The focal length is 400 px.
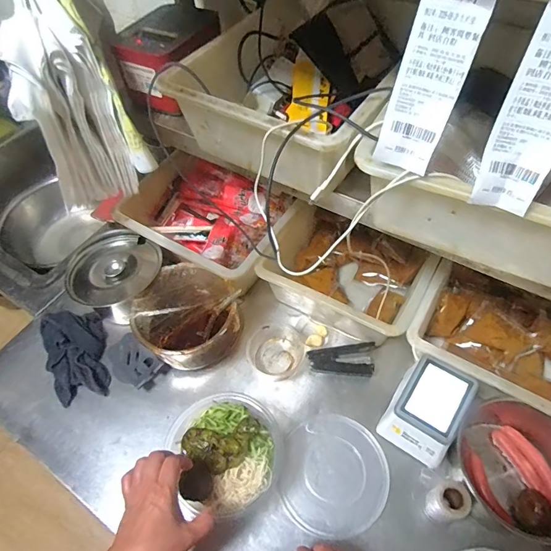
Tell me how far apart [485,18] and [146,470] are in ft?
1.83

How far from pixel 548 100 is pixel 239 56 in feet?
1.48

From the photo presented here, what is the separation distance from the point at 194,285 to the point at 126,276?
0.434 ft

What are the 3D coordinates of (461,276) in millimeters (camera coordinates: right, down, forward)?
(340, 2, 727)

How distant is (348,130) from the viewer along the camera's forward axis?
42.7 centimetres

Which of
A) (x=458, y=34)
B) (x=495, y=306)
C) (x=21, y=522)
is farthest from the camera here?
(x=21, y=522)

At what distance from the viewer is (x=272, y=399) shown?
675 millimetres

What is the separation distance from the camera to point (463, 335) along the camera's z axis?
2.349 ft

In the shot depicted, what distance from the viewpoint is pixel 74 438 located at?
67.0 cm

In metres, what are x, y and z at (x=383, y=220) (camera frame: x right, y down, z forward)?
(0.129, -0.066, 0.478)

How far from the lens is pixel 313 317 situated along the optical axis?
0.76 m

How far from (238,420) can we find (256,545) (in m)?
0.17

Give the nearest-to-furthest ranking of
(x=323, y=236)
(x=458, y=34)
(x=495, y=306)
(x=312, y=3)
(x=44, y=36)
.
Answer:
(x=458, y=34)
(x=44, y=36)
(x=312, y=3)
(x=495, y=306)
(x=323, y=236)

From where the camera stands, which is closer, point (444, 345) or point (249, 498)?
point (249, 498)

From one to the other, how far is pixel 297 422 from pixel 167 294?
31.8cm

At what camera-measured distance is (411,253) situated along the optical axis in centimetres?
75.5

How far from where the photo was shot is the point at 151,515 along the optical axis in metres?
0.44

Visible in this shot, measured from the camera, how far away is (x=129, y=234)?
2.676 ft

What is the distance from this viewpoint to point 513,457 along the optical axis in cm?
60.7

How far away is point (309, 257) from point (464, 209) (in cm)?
43.2

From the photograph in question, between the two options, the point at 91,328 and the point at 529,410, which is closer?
the point at 529,410

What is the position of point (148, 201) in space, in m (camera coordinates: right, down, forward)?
(-0.275, -0.160, 0.864)

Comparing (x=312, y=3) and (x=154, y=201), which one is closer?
(x=312, y=3)
